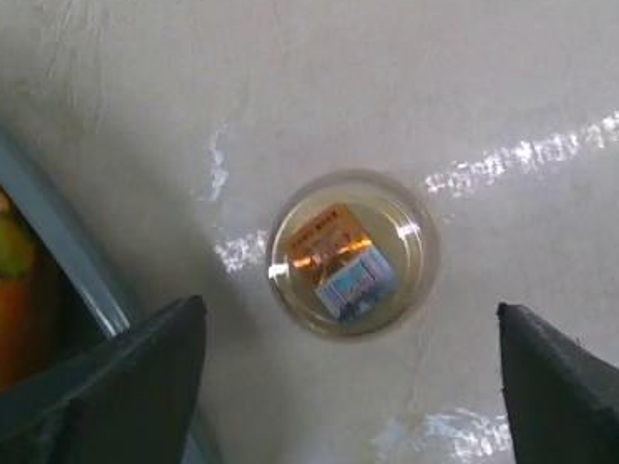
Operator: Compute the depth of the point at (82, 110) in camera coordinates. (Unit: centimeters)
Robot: It's roughly 26.3 cm from the lens.
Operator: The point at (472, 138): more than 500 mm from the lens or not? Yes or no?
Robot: no
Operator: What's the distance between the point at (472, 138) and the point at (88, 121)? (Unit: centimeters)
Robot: They're about 15.0 cm apart.
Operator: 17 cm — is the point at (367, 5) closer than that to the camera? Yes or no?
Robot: no
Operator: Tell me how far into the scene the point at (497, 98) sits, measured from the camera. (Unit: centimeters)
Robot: 24.1 cm from the camera.
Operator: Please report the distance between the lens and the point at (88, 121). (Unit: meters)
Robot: It's 0.263 m away.
